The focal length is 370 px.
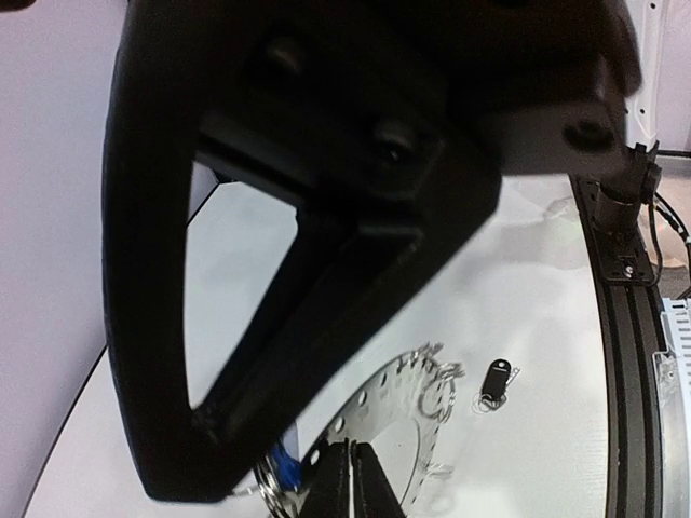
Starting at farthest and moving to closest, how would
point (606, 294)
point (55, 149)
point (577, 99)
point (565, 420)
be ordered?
point (55, 149) > point (606, 294) > point (565, 420) > point (577, 99)

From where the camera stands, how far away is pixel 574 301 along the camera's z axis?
359mm

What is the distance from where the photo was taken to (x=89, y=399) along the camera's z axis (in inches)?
18.26

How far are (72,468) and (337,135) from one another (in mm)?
595

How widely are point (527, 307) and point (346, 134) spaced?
15.55 inches

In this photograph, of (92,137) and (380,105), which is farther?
(92,137)

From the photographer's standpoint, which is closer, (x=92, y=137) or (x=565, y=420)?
(x=565, y=420)

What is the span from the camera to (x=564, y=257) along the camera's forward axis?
1.321 feet

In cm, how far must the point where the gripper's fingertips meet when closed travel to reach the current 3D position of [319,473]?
2.0

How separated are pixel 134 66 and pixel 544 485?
1.202ft

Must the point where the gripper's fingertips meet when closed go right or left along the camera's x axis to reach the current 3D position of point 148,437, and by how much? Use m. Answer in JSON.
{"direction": "left", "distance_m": 0.031}

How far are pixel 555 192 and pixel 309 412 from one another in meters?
0.46

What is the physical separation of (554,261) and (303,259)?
430 millimetres

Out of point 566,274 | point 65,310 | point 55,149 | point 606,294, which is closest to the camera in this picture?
point 606,294

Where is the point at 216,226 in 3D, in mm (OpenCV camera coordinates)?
(-232, -66, 689)

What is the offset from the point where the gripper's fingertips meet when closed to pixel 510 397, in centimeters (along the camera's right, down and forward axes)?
(16.5, 7.9, 22.2)

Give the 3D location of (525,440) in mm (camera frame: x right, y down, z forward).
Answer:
(172, 165, 281)

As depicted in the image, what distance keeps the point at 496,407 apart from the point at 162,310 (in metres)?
0.35

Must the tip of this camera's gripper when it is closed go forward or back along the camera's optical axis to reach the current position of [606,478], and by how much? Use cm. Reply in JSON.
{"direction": "forward", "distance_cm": 13.3}

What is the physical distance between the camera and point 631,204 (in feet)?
1.11

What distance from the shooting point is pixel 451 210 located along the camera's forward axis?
0.194ft

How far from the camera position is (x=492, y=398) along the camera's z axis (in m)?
0.32

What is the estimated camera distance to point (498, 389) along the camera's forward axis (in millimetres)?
321

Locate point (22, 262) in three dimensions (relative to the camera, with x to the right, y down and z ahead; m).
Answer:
(-0.478, 0.004, 0.422)

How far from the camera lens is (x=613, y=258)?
36.7 centimetres

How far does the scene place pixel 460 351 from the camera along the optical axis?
36.8 cm

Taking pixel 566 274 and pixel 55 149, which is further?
pixel 55 149
